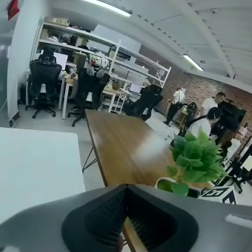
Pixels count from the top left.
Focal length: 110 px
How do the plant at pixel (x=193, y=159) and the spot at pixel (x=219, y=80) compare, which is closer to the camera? the plant at pixel (x=193, y=159)
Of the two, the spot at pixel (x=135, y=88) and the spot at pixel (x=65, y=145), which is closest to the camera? the spot at pixel (x=65, y=145)
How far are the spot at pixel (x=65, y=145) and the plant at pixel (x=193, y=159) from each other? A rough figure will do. roughly 46cm
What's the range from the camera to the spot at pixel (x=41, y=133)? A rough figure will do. roughly 43cm
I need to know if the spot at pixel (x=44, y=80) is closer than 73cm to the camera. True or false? false
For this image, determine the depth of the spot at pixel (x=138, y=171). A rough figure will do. roughly 48cm
